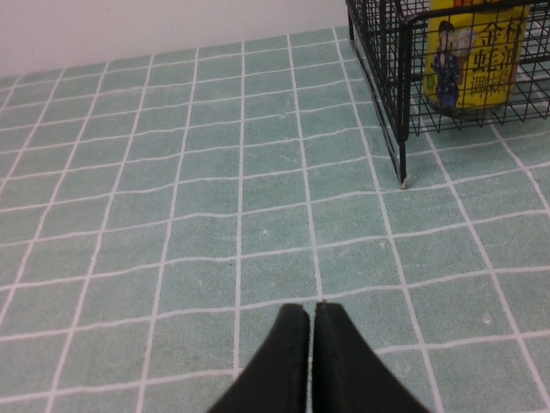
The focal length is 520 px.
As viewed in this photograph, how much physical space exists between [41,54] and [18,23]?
36 mm

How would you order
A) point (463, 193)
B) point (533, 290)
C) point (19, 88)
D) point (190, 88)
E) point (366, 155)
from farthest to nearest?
1. point (19, 88)
2. point (190, 88)
3. point (366, 155)
4. point (463, 193)
5. point (533, 290)

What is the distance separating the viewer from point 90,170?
1.389 ft

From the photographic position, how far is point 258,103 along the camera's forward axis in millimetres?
464

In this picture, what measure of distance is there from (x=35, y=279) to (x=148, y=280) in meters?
0.08

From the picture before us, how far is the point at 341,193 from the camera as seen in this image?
354 mm

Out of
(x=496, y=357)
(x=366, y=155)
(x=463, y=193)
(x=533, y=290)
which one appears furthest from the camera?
(x=366, y=155)

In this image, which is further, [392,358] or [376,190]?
[376,190]

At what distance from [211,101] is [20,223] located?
0.623 feet

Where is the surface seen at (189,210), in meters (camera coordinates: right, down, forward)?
(-0.060, 0.003, 0.366)

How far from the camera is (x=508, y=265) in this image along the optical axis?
28.6cm

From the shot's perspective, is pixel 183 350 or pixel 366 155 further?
pixel 366 155

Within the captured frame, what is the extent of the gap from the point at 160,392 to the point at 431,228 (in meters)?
0.18

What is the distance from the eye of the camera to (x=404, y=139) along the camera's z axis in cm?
32.5

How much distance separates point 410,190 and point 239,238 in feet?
0.39

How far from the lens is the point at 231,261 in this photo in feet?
1.06

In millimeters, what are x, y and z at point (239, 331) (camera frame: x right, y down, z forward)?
(-19, 68, 283)

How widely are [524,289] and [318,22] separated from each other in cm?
38.1

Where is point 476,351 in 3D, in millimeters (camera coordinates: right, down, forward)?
(100, 72, 252)

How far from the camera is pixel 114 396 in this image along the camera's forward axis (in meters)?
0.27

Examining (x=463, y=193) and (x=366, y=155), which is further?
(x=366, y=155)

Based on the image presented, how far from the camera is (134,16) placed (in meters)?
0.55

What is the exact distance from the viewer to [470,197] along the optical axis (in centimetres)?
33.2
